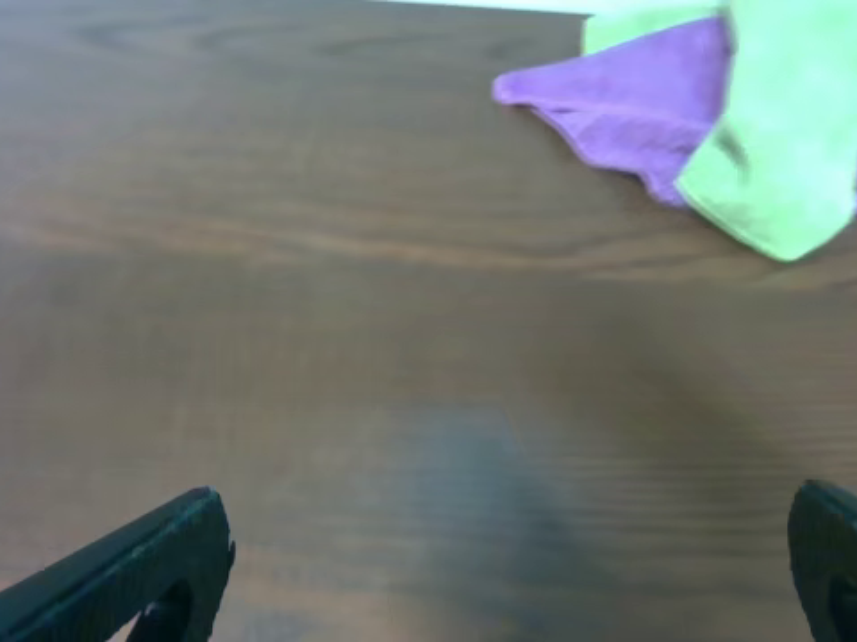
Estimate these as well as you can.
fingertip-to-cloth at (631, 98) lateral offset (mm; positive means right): +87
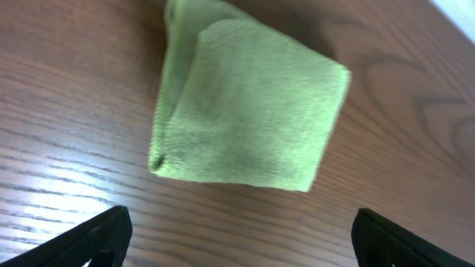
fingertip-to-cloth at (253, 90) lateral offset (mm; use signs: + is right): +11
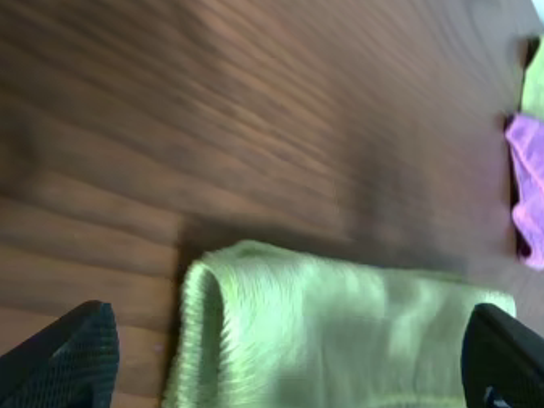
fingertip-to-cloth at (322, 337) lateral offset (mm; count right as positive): +15
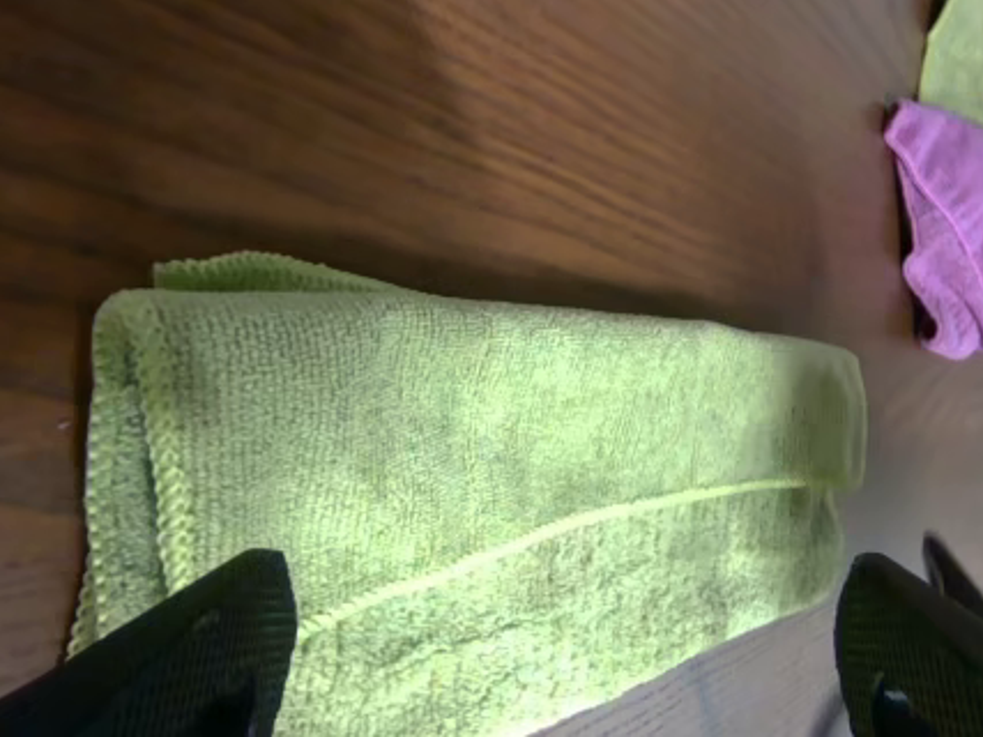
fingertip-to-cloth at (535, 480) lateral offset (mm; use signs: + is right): -5
